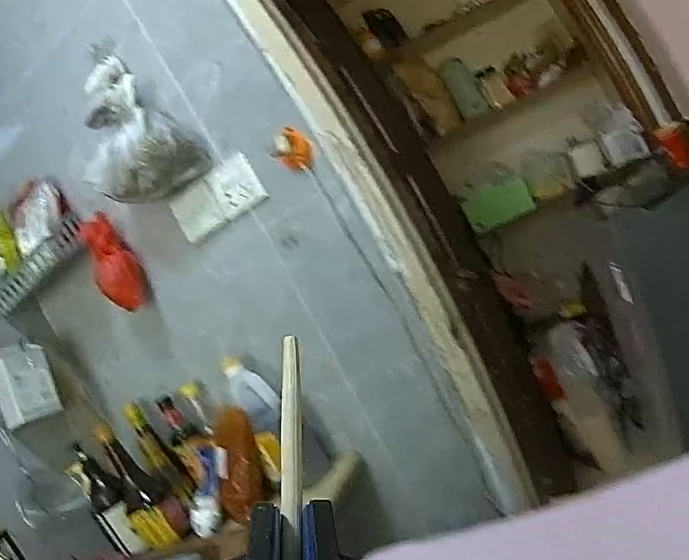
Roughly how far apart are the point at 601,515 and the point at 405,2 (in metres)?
2.07

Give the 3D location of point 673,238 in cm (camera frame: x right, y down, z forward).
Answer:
(71.3, -12.1, 100.6)

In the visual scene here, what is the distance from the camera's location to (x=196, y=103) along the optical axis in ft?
2.86

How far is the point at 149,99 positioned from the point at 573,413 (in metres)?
1.54

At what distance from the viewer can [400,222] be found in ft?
2.77

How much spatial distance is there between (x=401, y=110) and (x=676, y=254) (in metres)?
0.97

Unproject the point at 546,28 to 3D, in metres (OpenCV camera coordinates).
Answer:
(0.812, -1.025, 1.865)

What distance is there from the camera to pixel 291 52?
0.82 metres

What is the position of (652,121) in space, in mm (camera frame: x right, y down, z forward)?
(1117, -617, 1659)

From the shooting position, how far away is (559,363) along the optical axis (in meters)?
1.66

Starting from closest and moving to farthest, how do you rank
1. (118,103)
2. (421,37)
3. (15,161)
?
1. (118,103)
2. (15,161)
3. (421,37)

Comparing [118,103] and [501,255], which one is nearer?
[118,103]

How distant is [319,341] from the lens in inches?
35.55

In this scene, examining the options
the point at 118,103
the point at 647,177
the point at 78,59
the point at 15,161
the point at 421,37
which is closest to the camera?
the point at 118,103

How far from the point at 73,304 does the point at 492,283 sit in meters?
1.25

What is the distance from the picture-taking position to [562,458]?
5.275ft

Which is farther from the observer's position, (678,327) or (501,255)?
(501,255)

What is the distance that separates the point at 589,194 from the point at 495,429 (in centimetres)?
127.2

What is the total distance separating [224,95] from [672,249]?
94.3 centimetres

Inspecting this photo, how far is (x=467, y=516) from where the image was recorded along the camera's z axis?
88.6 centimetres

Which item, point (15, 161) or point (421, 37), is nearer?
point (15, 161)

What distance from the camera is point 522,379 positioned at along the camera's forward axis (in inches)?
61.02

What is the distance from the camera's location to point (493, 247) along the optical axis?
6.700 ft
